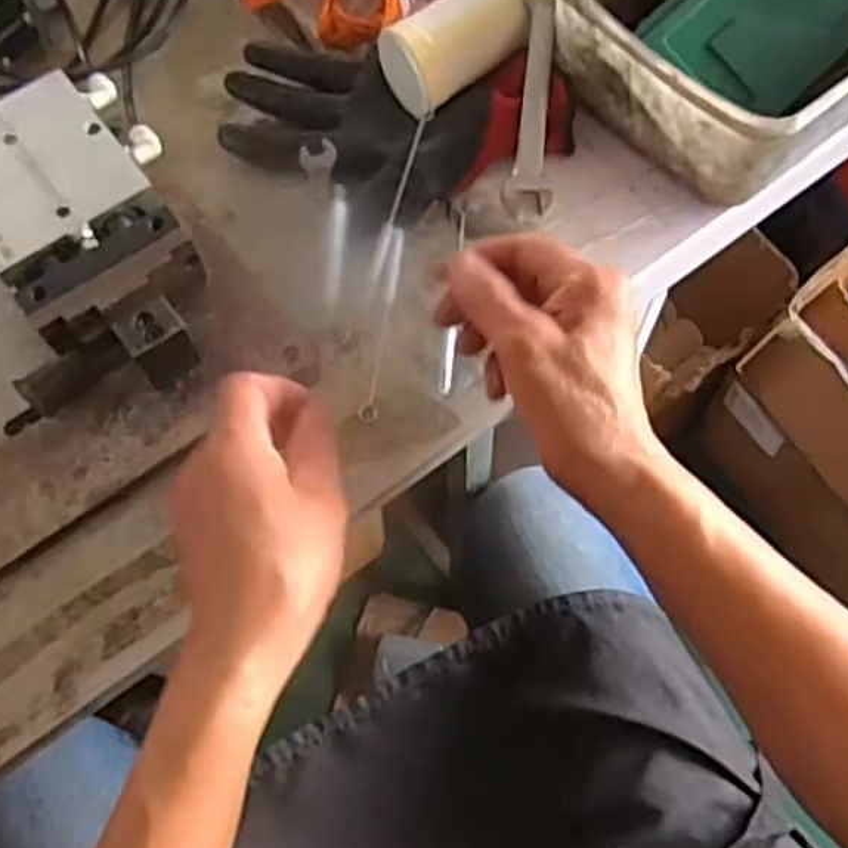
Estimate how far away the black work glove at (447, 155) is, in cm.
52.4
